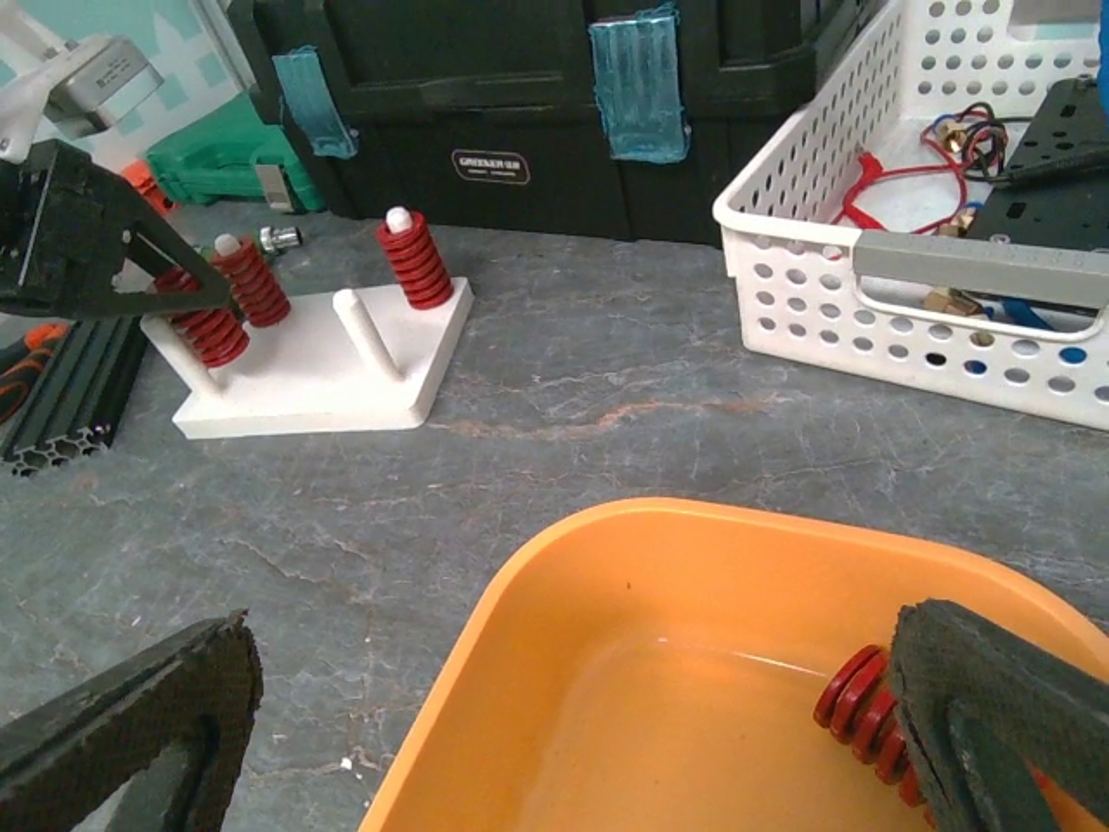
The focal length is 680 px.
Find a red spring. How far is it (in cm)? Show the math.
Location: (409, 250)
Edge pixels: (402, 232), (434, 305)
Apparent span = sqrt((434 - 402)^2 + (305 - 232)^2) = 80 px
Physical span: about 4.8 cm
Depth = focal length * physical span / apparent span = 680 * 4.8 / 80 = 40.8 cm
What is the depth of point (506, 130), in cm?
40.4
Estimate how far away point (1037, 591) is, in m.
0.161
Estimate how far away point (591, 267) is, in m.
0.420
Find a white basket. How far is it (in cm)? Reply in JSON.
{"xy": [926, 59], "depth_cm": 43.1}
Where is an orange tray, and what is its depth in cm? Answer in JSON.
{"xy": [642, 666], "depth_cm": 23.2}
